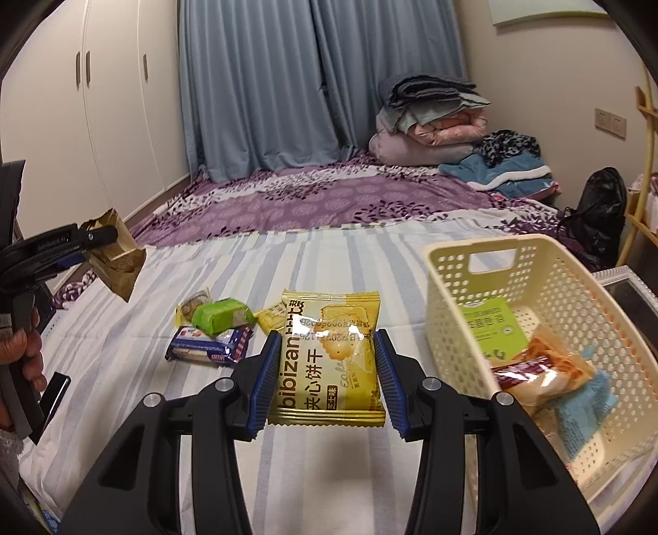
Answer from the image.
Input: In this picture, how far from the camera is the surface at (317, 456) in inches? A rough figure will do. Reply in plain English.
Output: It's 7in away.
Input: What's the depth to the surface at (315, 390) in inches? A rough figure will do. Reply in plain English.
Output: It's 4in away.
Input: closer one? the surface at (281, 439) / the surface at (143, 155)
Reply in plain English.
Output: The surface at (281, 439), it seems.
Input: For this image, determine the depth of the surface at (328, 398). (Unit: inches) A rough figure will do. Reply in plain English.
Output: About 4in.
